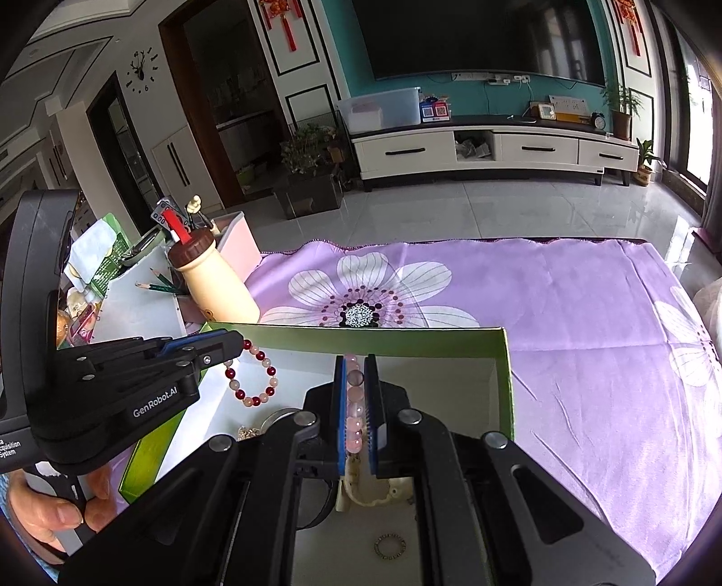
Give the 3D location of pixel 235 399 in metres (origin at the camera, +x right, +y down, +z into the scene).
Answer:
(-0.131, 0.115, 0.264)

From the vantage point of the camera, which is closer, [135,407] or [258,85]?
[135,407]

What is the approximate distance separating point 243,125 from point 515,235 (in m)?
3.074

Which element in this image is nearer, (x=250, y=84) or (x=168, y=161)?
(x=168, y=161)

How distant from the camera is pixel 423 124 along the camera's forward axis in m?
1.371

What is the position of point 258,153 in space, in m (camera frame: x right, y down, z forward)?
(-1.216, -1.718, 2.965)

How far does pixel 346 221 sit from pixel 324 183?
28.4cm

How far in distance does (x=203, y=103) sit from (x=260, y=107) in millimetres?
1253

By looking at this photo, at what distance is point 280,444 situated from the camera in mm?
64

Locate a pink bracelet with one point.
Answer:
[354,406]

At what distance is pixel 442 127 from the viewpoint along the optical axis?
1.327 m

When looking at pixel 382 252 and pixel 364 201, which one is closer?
pixel 382 252

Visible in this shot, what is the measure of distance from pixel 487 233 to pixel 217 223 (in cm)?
110.4

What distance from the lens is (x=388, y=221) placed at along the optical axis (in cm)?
141.2

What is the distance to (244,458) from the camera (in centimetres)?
6.4

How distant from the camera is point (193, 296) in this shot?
30.2 cm

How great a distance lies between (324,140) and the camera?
160.8 cm

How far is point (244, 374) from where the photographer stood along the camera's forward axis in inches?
11.02
